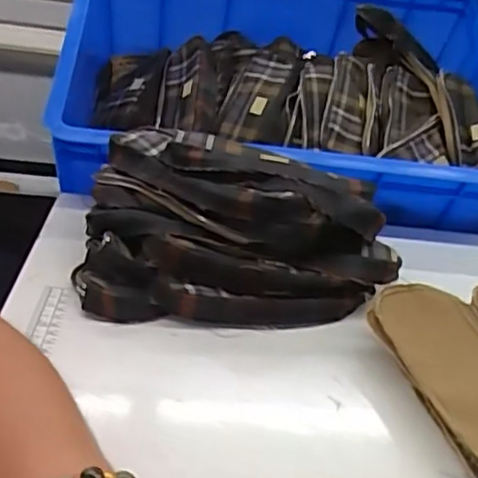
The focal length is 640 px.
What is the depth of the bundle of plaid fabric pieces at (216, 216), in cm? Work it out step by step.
Edges: (86, 243), (401, 259)
Actual size ≈ 26.9 cm
Size in the image = sqrt((401 - 86)^2 + (259 - 243)^2) = 315 px
Depth = focal length * actual size / size in the image = 640 * 26.9 / 315 = 54.7 cm
